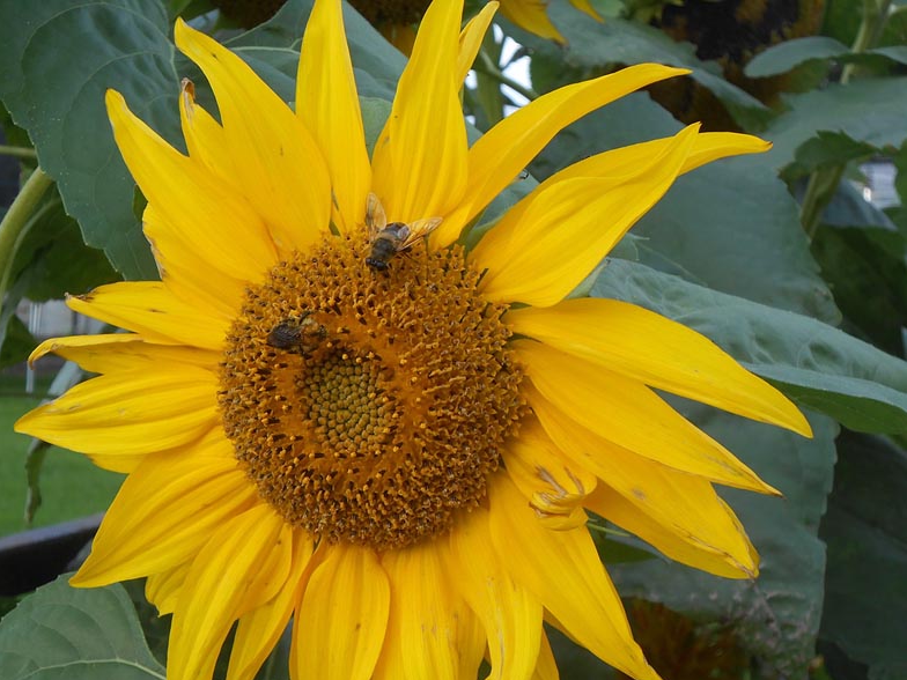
Compute the depth of the honey bee at (391, 234) in camera coordinates.
A: 15.2 centimetres
B: 23.1 centimetres
C: 35.1 centimetres
C
If I'm looking through this camera, how far away is the yellow petal at (656, 356)?
A: 21.5 centimetres
B: 32.3 centimetres
C: 14.3 centimetres
D: 48.5 centimetres
B
Need depth of the brown disc floret from the camera.
A: 18.6 centimetres
B: 26.1 centimetres
C: 36.7 centimetres
D: 13.3 centimetres
C
Check which of pixel (523, 563) and pixel (732, 248) is farther from the camera.
A: pixel (523, 563)
B: pixel (732, 248)
B
Compute the depth of pixel (488, 464) in camera coordinates.
A: 19.2 centimetres
B: 36.0 centimetres
C: 10.2 centimetres
B
